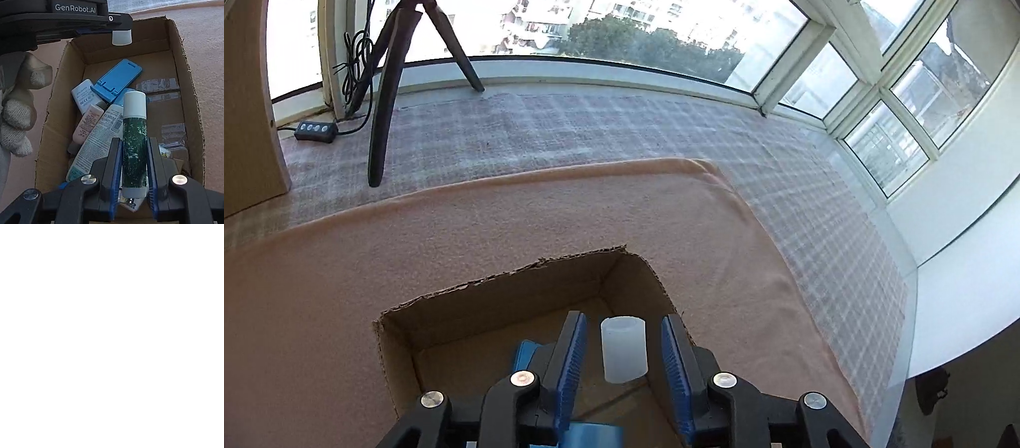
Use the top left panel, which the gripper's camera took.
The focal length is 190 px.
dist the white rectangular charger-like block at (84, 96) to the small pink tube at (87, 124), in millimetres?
46 mm

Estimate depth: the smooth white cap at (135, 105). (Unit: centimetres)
12.4 cm

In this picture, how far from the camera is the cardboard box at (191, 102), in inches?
7.7 in

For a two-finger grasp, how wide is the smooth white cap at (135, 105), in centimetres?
1.5 cm

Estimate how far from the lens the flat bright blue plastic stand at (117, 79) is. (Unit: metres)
0.268 m

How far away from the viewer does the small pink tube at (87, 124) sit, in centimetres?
23.0 cm

